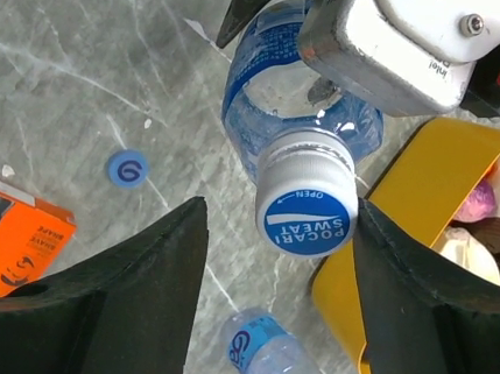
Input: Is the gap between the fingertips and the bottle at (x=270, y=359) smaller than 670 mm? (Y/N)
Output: Y
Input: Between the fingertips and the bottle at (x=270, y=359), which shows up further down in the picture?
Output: the bottle at (x=270, y=359)
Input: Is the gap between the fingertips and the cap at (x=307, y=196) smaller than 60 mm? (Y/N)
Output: Y
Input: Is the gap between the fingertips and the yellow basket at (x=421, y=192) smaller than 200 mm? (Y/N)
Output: N
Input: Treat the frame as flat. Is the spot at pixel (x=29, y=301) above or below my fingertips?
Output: below
